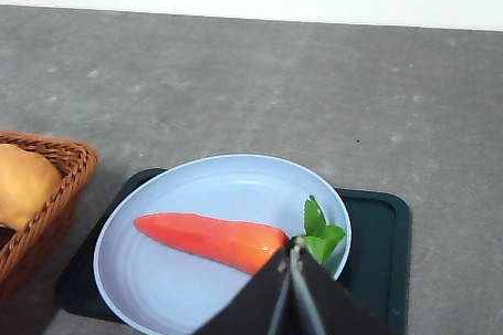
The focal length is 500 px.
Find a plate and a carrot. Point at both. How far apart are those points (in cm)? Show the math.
Plate: pixel (165, 290), depth ~ 38.2 cm
Carrot: pixel (243, 245), depth ~ 36.7 cm
Gap in the image plane ~ 7.1 cm
Depth gap = 38.2 - 36.7 = 1.5 cm
Total distance = sqrt(gap in the image plane**2 + depth gap**2) = sqrt(7.1**2 + 1.5**2) = 7.3 cm
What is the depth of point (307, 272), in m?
0.11
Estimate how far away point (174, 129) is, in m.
0.56
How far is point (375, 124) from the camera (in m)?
0.56
